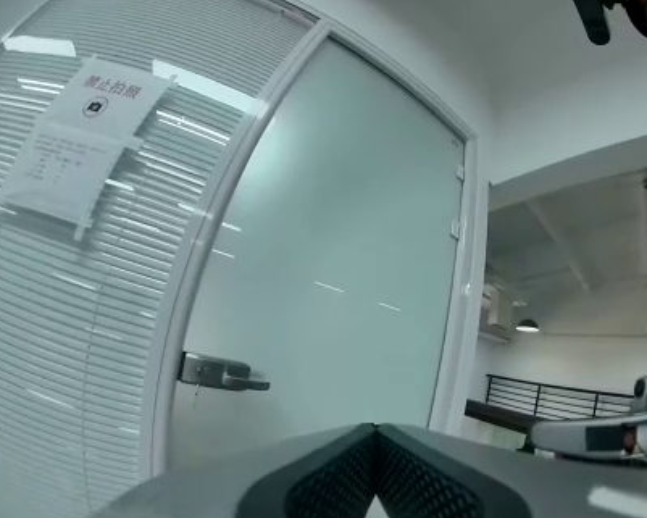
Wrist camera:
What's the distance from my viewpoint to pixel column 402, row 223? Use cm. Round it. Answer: 87
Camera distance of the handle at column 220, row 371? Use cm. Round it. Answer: 54
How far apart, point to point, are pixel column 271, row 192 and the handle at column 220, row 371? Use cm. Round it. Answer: 49
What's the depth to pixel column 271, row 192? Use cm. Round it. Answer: 69
